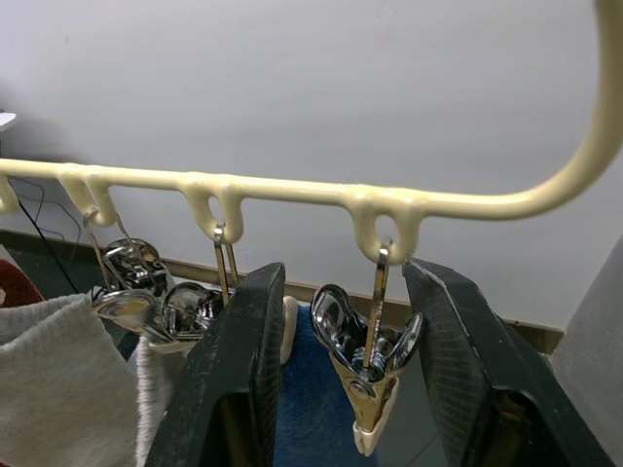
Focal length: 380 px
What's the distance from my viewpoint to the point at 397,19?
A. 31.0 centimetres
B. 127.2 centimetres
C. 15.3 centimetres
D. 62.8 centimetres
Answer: D
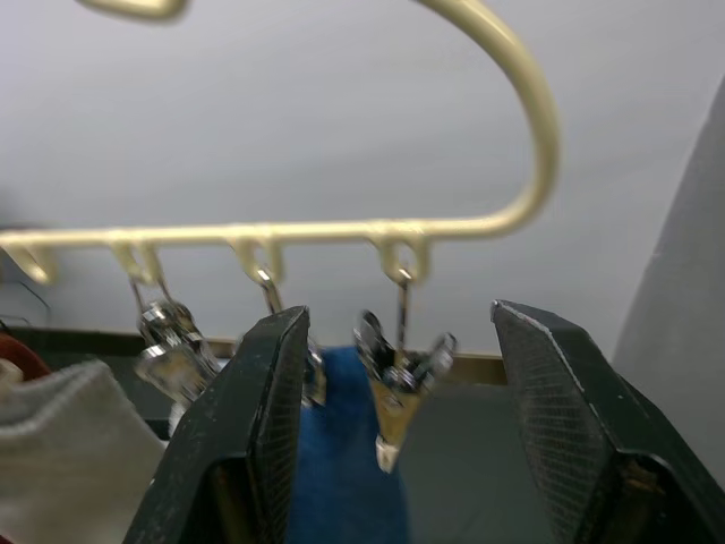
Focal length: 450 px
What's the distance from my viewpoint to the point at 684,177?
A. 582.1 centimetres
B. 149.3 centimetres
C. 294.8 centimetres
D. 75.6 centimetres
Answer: D
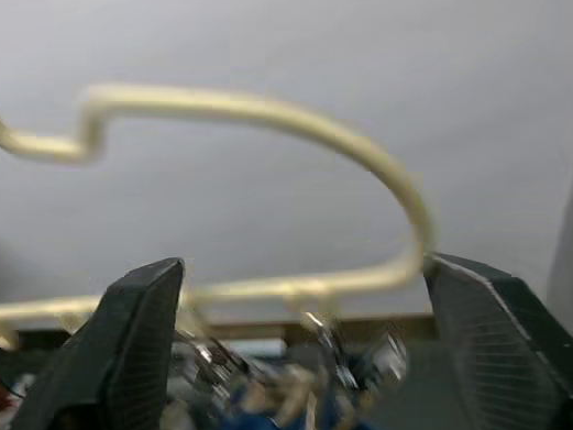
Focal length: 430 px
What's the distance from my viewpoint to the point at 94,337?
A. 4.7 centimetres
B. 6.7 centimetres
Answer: B
